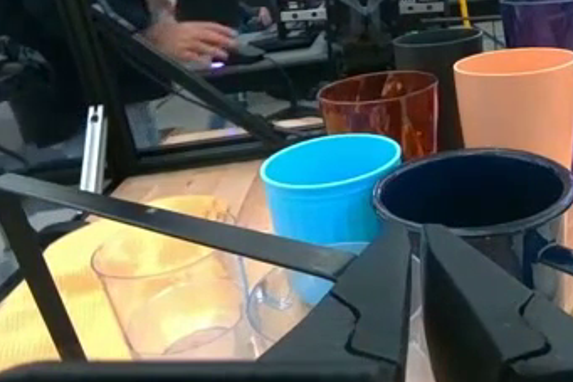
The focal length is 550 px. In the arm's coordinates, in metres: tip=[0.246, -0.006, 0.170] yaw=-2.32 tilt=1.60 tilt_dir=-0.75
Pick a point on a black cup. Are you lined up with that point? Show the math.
Black cup: at (494, 192)
Where the gripper would land if lowered straight down: below the image
Offset right in the image ≈ 0.054 m
Offset up in the image ≈ 0.195 m
Image right, in the arm's axes = (cos(yaw), sin(yaw)) = (cos(-2.32), sin(-2.32)) = (-0.681, -0.732)
Image up, in the arm's axes = (-sin(yaw), cos(yaw)) = (0.732, -0.681)
Move = offset right * image right + offset up * image up = 0.054 * (-0.681, -0.732) + 0.195 * (0.732, -0.681) = (0.106, -0.172) m
Target = tip + move = (0.246, -0.006) + (0.106, -0.172) = (0.352, -0.178) m
Distance to move = sqrt(0.106^2 + (-0.172)^2) = 0.202 m
Lined up (within 0.02 m)? 0.202 >= 0.02, so no
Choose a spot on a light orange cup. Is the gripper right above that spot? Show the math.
Light orange cup: at (516, 83)
Where the gripper would land if lowered straight down: below the image
Offset right in the image ≈ 0.072 m
Offset up in the image ≈ 0.210 m
Image right, in the arm's axes = (cos(yaw), sin(yaw)) = (cos(-2.32), sin(-2.32)) = (-0.681, -0.732)
Image up, in the arm's axes = (-sin(yaw), cos(yaw)) = (0.732, -0.681)
Move = offset right * image right + offset up * image up = 0.072 * (-0.681, -0.732) + 0.210 * (0.732, -0.681) = (0.105, -0.196) m
Target = tip + move = (0.246, -0.006) + (0.105, -0.196) = (0.351, -0.202) m
Distance to move = sqrt(0.105^2 + (-0.196)^2) = 0.222 m
Lined up (within 0.02 m)? 0.222 >= 0.02, so no
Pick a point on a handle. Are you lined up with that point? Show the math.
Handle: at (562, 258)
Where the gripper would land if lowered straight down: below the image
Offset right in the image ≈ 0.065 m
Offset up in the image ≈ 0.111 m
Image right, in the arm's axes = (cos(yaw), sin(yaw)) = (cos(-2.32), sin(-2.32)) = (-0.681, -0.732)
Image up, in the arm's axes = (-sin(yaw), cos(yaw)) = (0.732, -0.681)
Move = offset right * image right + offset up * image up = 0.065 * (-0.681, -0.732) + 0.111 * (0.732, -0.681) = (0.037, -0.123) m
Target = tip + move = (0.246, -0.006) + (0.037, -0.123) = (0.283, -0.129) m
Distance to move = sqrt(0.037^2 + (-0.123)^2) = 0.128 m
Lined up (within 0.02 m)? 0.128 >= 0.02, so no
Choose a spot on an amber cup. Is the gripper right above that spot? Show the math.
Amber cup: at (382, 103)
Where the gripper would land if lowered straight down: below the image
Offset right in the image ≈ -0.006 m
Offset up in the image ≈ 0.257 m
Image right, in the arm's axes = (cos(yaw), sin(yaw)) = (cos(-2.32), sin(-2.32)) = (-0.681, -0.732)
Image up, in the arm's axes = (-sin(yaw), cos(yaw)) = (0.732, -0.681)
Move = offset right * image right + offset up * image up = -0.006 * (-0.681, -0.732) + 0.257 * (0.732, -0.681) = (0.192, -0.171) m
Target = tip + move = (0.246, -0.006) + (0.192, -0.171) = (0.438, -0.177) m
Distance to move = sqrt(0.192^2 + (-0.171)^2) = 0.257 m
Lined up (within 0.02 m)? 0.257 >= 0.02, so no
